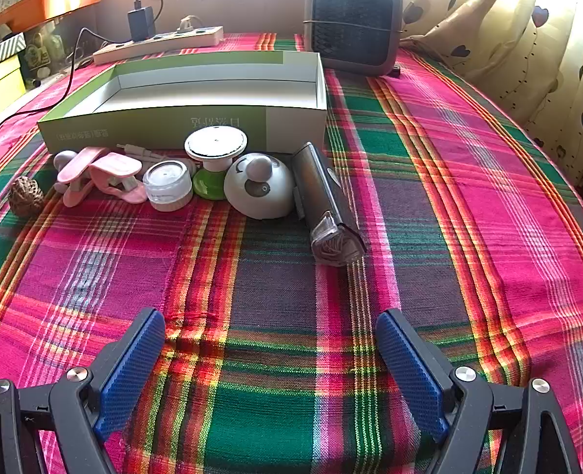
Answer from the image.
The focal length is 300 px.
Estimate depth: the plaid tablecloth at pixel column 270, row 295. Measure in centimetres. A rough figure will do. Just the number.
13
How far away does the spot at pixel column 421, row 292 sit from the point where this was shot? Measure in centimetres. A rough figure will do. Just the number.
13
Depth order question: does the grey dome at pixel column 260, row 193 come after the spot at pixel column 89, row 84 going away from the camera? (yes/no)
No
Where along the depth axis is the power strip at pixel column 158, row 44, counting from the camera? Measure in centimetres. A rough figure will do. Just the number.
41
I wonder if the small heater at pixel column 352, row 22 is further away from the camera than the rough walnut at pixel column 26, row 196. (yes/no)
Yes
With the white jar at pixel column 168, row 185 as zero, what's the depth of the spot at pixel column 467, row 187? Measure in centimetres. A rough figure will do. Just the number.
4
